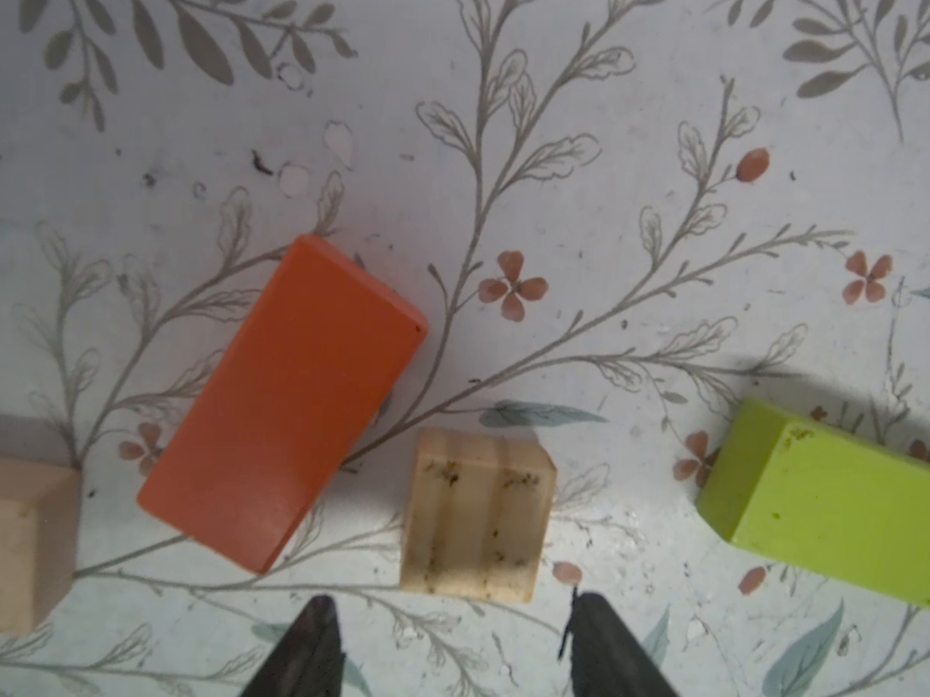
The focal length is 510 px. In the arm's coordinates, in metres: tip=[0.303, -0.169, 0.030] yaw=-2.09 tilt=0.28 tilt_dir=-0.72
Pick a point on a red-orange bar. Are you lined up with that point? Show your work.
Red-orange bar: at (283, 404)
Spot straight below the gripper: (455, 572)
Gap right in the image ~ -0.033 m
Gap up in the image ~ 0.036 m
Image right, in the arm's axes = (cos(yaw), sin(yaw)) = (cos(-2.09), sin(-2.09)) = (-0.496, -0.868)
Image up, in the arm's axes = (-sin(yaw), cos(yaw)) = (0.868, -0.496)
Move = gap right * image right + gap up * image up = -0.033 * (-0.496, -0.868) + 0.036 * (0.868, -0.496) = (0.048, 0.011) m
Goal = tip + move = (0.303, -0.169) + (0.048, 0.011) = (0.351, -0.158) m
Length of the move = sqrt(0.048**2 + 0.011**2) = 0.049 m
Lined up (within 0.02 m)? 0.049 >= 0.02, so no
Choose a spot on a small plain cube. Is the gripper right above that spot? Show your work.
Small plain cube: at (475, 514)
Spot straight below the gripper: (455, 572)
Gap right in the image ~ 0.004 m
Gap up in the image ~ 0.013 m
Image right, in the arm's axes = (cos(yaw), sin(yaw)) = (cos(-2.09), sin(-2.09)) = (-0.496, -0.868)
Image up, in the arm's axes = (-sin(yaw), cos(yaw)) = (0.868, -0.496)
Move = gap right * image right + gap up * image up = 0.004 * (-0.496, -0.868) + 0.013 * (0.868, -0.496) = (0.009, -0.010) m
Goal = tip + move = (0.303, -0.169) + (0.009, -0.010) = (0.312, -0.179) m
Length of the move = sqrt(0.009**2 + (-0.010)**2) = 0.013 m
Lined up (within 0.02 m)? 0.013 < 0.02, so yes
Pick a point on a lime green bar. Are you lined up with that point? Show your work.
Lime green bar: at (846, 506)
Spot straight below the gripper: (455, 572)
Gap right in the image ~ 0.086 m
Gap up in the image ~ 0.011 m
Image right, in the arm's axes = (cos(yaw), sin(yaw)) = (cos(-2.09), sin(-2.09)) = (-0.496, -0.868)
Image up, in the arm's axes = (-sin(yaw), cos(yaw)) = (0.868, -0.496)
Move = gap right * image right + gap up * image up = 0.086 * (-0.496, -0.868) + 0.011 * (0.868, -0.496) = (-0.033, -0.080) m
Goal = tip + move = (0.303, -0.169) + (-0.033, -0.080) = (0.270, -0.249) m
Length of the move = sqrt((-0.033)**2 + (-0.080)**2) = 0.087 m
Lined up (within 0.02 m)? 0.087 >= 0.02, so no
